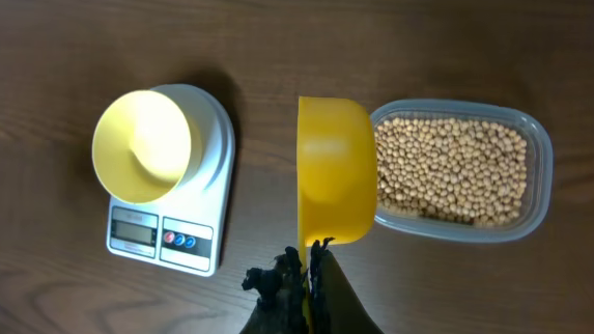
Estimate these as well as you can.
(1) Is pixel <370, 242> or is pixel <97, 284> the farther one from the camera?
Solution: Farther: pixel <97, 284>
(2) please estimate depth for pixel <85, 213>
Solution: About 45.6 centimeters.
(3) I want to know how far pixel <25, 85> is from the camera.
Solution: It's roughly 49.0 centimeters from the lens.
